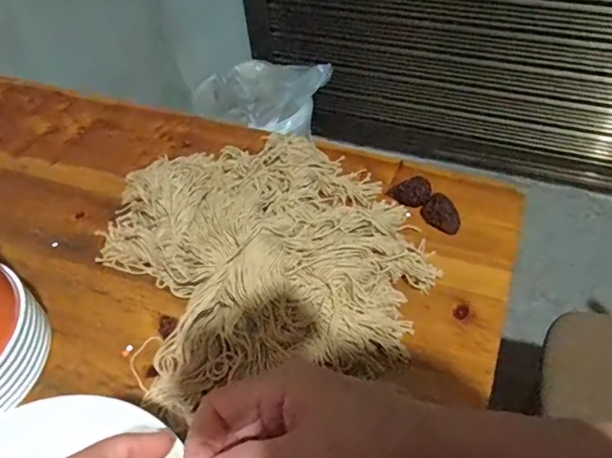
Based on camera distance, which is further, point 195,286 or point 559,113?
point 559,113

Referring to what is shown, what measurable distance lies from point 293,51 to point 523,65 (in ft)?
2.325

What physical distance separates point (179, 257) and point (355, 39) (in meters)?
1.237

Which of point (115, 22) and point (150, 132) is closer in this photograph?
point (150, 132)

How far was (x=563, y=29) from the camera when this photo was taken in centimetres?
112.0

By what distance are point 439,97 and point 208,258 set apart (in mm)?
1238

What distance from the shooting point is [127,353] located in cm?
43.7

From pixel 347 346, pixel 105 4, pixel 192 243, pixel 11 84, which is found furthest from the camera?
pixel 105 4

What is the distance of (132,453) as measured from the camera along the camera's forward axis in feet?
0.684

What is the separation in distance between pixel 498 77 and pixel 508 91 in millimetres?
50

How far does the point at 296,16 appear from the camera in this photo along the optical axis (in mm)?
1515

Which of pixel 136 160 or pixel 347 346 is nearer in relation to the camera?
pixel 347 346

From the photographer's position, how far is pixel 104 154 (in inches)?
24.58

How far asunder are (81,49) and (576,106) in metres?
1.219

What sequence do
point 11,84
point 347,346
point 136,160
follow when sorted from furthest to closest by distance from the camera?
point 11,84 > point 136,160 > point 347,346

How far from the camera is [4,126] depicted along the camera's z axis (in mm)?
692

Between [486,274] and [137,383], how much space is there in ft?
1.062

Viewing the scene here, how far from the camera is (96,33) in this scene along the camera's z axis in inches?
39.43

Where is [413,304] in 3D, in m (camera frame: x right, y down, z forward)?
(0.099, 0.069, 0.442)

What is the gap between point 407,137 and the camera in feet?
5.535

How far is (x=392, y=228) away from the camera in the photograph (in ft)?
1.636

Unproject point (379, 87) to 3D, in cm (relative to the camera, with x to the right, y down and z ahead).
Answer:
(24.4, -46.6, 159.5)

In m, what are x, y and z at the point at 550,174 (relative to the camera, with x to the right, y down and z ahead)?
(0.741, -0.165, 1.446)
